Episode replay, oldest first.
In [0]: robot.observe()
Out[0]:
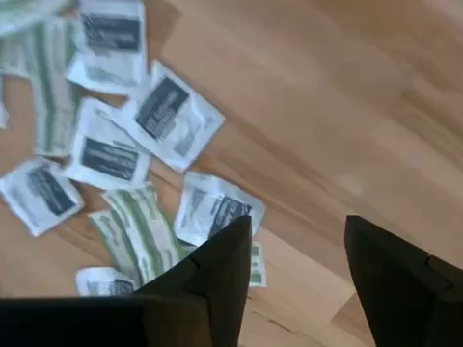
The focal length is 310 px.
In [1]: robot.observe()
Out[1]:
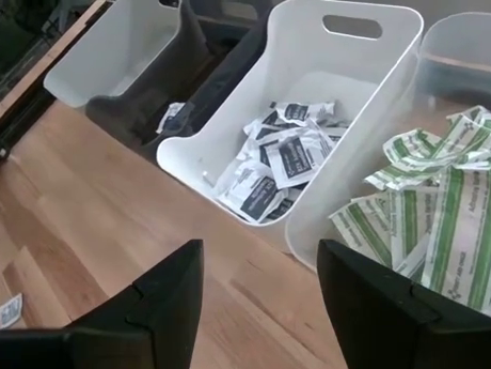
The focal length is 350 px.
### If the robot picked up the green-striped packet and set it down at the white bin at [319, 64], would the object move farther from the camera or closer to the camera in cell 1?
farther

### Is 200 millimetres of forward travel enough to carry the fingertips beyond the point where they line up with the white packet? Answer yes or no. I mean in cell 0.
Yes

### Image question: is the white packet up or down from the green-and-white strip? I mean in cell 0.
down

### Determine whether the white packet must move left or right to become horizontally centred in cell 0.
right

